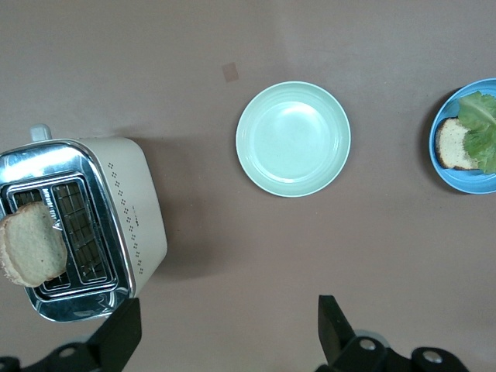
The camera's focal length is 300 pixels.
How far apart sideways are the gripper tips and the bread slice located at x=33, y=251, and in what direction (centimeters)? Reply in plain English.
=> The lateral move that lines the hand up with the bread slice located at x=33, y=251 is 27 centimeters to the left.
how far sideways is the mint-green plate located at x=293, y=136 from the tool tip
Report lengths in centimeters. Reply in plain English.
=> The lateral move that lines the hand up with the mint-green plate located at x=293, y=136 is 9 centimeters to the right.
Which way to the toaster located at x=94, y=182 from the tool tip, left or right? Reply in plain English.
=> In the photo, the toaster located at x=94, y=182 is found to the left of the gripper.
Quick one: depth of the bread slice located at x=33, y=251 (centimeters)? Reply in plain English.
=> The depth of the bread slice located at x=33, y=251 is 38 centimeters.
If the gripper moves 20 centimeters in the direction it points, is it still short of the mint-green plate located at x=293, y=136, or not? Reply YES or NO.
=> YES
